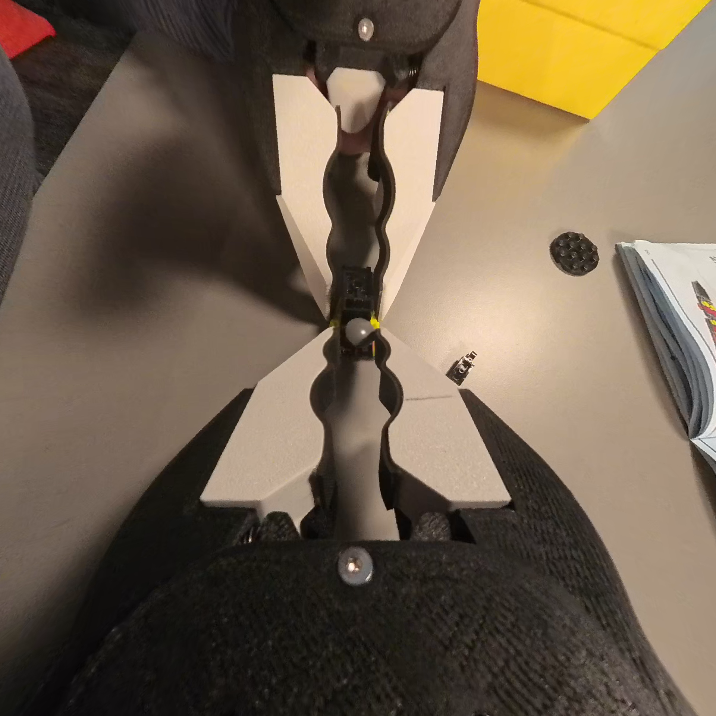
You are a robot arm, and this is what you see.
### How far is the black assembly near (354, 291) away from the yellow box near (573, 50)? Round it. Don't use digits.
Twenty-four centimetres

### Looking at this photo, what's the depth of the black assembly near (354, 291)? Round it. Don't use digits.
Sixteen centimetres

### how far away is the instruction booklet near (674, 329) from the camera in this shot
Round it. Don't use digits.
Eighteen centimetres

